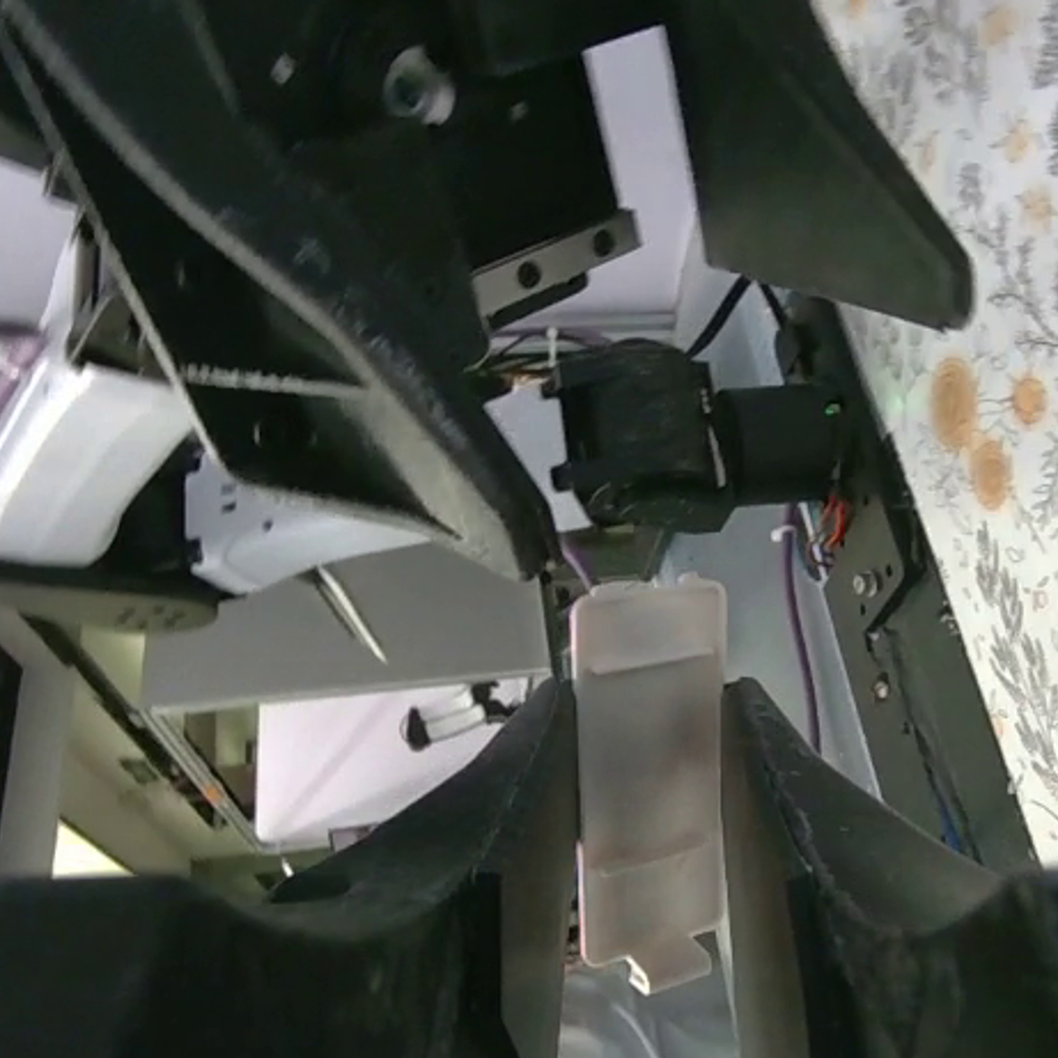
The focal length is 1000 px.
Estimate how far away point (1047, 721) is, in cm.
37.1
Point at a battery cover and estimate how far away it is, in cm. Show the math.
Position in the image: (648, 850)
Opposite edges: (647, 582), (659, 988)
Size in the image = √((659 − 647)² + (988 − 582)²) = 406 px
Physical size ≈ 6.0 cm
Distance from the camera = focal length × physical size ÷ size in the image = 1000 × 6.0 ÷ 406 = 14.8 cm
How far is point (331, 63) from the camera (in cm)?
17.9
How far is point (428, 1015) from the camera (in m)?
0.054
